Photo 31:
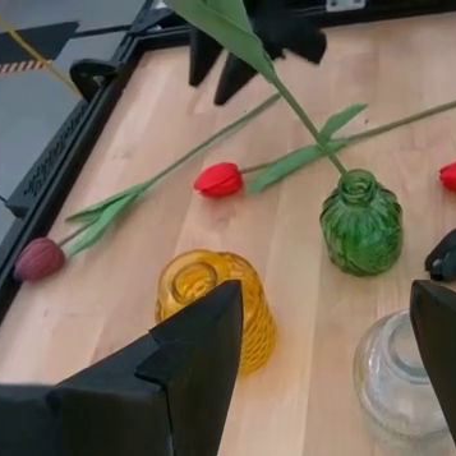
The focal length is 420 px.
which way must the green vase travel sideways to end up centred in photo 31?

left

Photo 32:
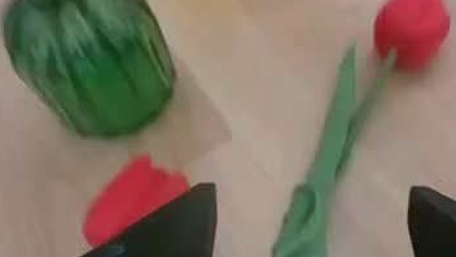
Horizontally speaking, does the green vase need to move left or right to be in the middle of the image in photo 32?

right

